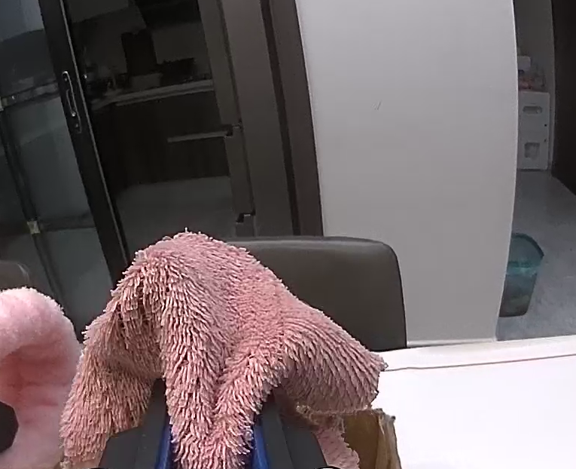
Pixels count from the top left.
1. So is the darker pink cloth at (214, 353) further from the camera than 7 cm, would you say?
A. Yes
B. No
A
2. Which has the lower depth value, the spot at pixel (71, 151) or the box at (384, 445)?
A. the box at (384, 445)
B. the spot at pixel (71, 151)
A
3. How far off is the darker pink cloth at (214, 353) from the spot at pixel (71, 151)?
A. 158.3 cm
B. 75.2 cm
A
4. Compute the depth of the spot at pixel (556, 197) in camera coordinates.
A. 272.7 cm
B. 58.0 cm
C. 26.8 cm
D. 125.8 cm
A
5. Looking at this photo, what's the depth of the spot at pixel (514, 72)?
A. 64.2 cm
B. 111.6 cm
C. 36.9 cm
B
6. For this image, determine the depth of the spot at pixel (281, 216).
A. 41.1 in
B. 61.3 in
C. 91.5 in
B
